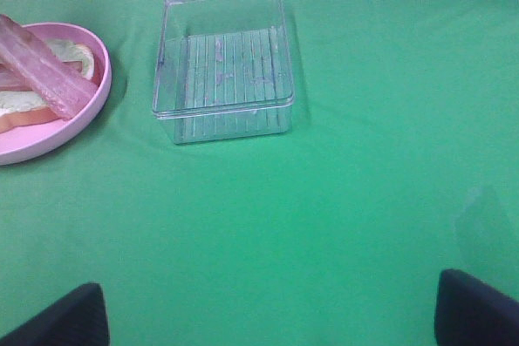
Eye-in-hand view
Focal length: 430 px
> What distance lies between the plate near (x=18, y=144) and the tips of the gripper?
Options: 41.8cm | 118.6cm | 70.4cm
41.8cm
